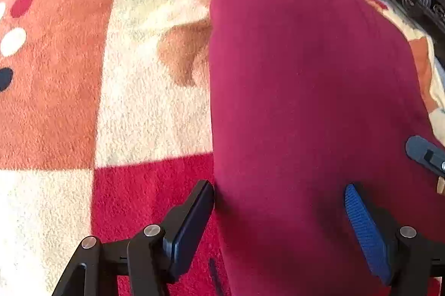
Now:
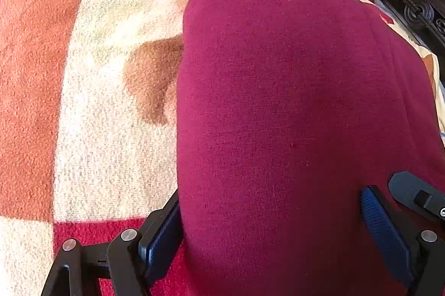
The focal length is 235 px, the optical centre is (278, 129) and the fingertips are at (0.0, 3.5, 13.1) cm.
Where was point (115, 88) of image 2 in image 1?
[151, 61]
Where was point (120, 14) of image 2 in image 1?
[150, 5]
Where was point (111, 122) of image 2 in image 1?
[148, 86]
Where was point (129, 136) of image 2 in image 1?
[164, 96]
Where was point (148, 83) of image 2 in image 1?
[178, 55]
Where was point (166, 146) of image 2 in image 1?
[194, 102]
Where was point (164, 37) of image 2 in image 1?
[189, 22]
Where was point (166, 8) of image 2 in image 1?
[188, 0]
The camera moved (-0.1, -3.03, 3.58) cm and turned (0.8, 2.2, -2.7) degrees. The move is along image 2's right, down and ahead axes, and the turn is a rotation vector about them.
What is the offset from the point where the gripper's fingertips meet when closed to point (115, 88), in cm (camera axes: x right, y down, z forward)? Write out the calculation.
Match in image 1: (151, 61)
Lens distortion: too large to triangulate
Depth ≈ 11.8 cm
Right of the camera ≈ -10.1 cm
Down from the camera ≈ -2.5 cm
Offset = (right, down, depth) − fingertips = (-10.1, -2.5, 11.8) − (0.0, 3.5, 13.1) = (-10.1, -6.0, -1.3) cm
Between the fingers? no
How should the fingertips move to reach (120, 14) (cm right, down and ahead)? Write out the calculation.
Match in image 1: (150, 5)
Lens distortion: too large to triangulate
Depth ≈ 12.4 cm
Right of the camera ≈ -11.3 cm
Down from the camera ≈ -8.2 cm
Offset = (right, down, depth) − fingertips = (-11.3, -8.2, 12.4) − (0.0, 3.5, 13.1) = (-11.3, -11.7, -0.7) cm
Between the fingers? no
